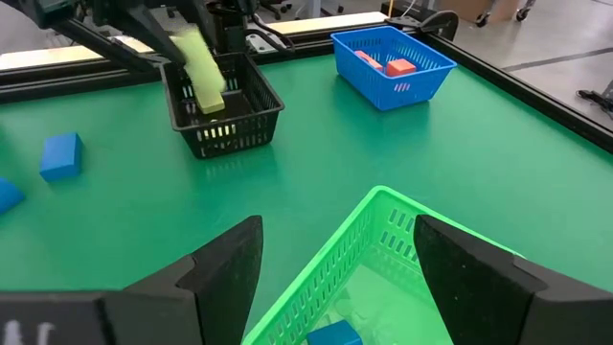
What's the distance from the claw tips to the blue bar block @ [11, 195]? Reply in plain English.
Distance from the fingertips to the blue bar block @ [11, 195]: 32.5 centimetres.
how far is the hand from the black bin @ [241, 130] at the finger tips
Answer in a sentence.
The separation between the fingertips and the black bin @ [241, 130] measures 22.8 centimetres.
